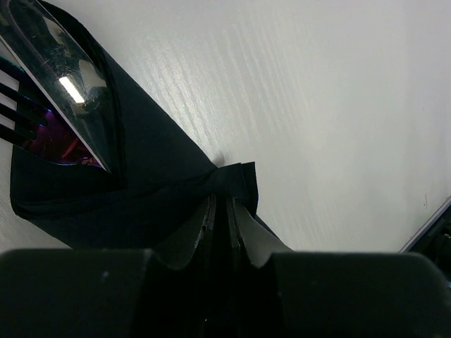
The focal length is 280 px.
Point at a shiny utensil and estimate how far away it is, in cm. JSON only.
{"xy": [47, 53], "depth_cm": 9.9}
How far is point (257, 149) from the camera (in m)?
0.17
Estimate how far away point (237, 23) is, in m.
0.15
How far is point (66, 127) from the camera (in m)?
0.11
